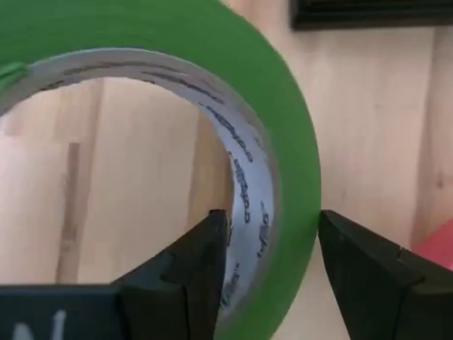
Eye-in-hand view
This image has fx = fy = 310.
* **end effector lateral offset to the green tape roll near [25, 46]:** Left: 5.5 cm.
